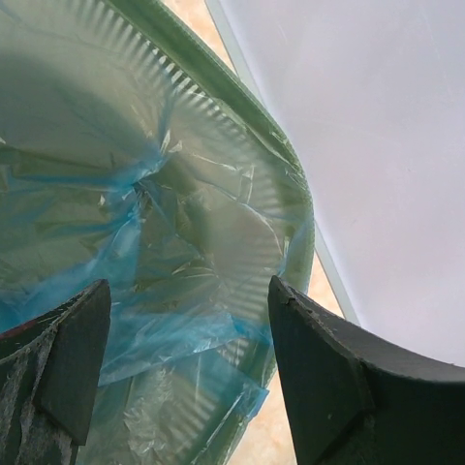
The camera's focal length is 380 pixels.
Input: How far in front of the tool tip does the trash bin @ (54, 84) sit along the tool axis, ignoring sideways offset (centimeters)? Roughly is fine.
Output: It's 11 cm.
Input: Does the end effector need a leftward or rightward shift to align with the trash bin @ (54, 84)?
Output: The trash bin @ (54, 84)? left.
